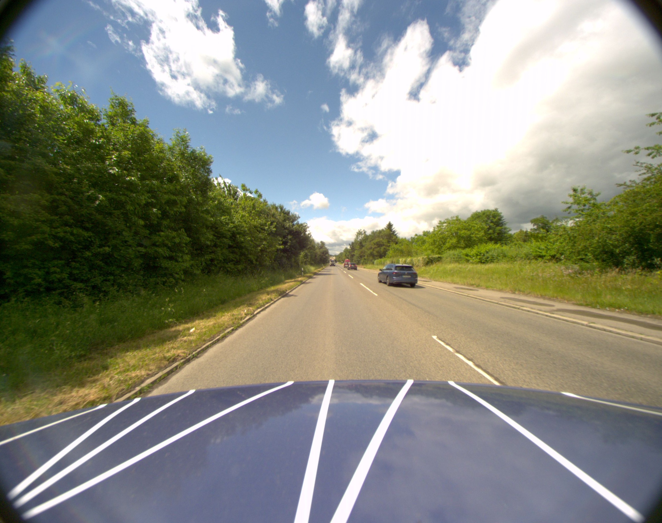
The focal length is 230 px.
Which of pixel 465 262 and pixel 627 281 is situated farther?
pixel 465 262

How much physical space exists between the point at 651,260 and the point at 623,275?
5.11 feet

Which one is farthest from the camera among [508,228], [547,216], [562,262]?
[547,216]

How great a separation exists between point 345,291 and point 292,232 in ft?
63.1

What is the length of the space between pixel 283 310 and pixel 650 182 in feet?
49.2

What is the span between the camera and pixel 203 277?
13440 mm

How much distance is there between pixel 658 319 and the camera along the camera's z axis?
6.03m

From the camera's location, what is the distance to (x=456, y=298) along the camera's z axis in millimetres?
10795

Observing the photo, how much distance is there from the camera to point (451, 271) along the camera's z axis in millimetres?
22496

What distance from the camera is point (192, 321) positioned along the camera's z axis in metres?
7.17

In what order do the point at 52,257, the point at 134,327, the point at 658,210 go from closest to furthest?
the point at 134,327
the point at 52,257
the point at 658,210

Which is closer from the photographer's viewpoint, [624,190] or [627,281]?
[627,281]

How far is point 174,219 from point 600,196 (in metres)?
19.9

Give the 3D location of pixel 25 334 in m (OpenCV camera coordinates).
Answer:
(-6.08, 1.39, 4.60)

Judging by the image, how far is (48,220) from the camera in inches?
223

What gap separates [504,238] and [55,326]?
7345 cm

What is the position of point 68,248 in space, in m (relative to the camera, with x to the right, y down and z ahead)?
(-7.05, -0.42, 6.22)

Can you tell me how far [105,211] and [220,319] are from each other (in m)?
4.38

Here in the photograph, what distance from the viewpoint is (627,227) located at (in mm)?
9258

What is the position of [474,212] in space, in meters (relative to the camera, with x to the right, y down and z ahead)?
(37.38, -13.51, 60.89)

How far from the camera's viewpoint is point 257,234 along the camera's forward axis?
1890cm

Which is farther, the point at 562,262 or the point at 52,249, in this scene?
the point at 562,262

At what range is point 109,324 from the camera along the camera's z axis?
5694 millimetres
